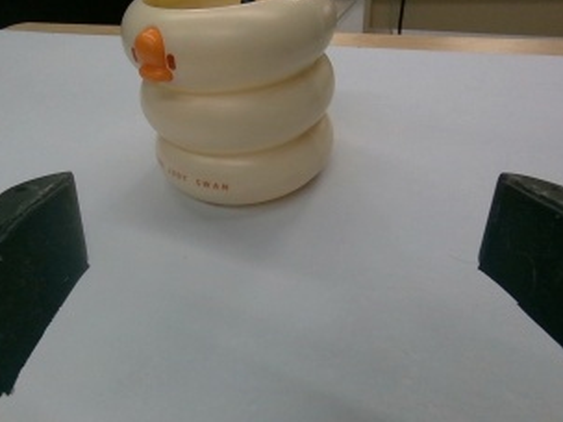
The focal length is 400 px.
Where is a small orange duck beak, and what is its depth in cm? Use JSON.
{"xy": [158, 63], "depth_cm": 16.5}
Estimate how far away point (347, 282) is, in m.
0.172
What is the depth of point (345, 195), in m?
0.216
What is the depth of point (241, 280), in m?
0.179
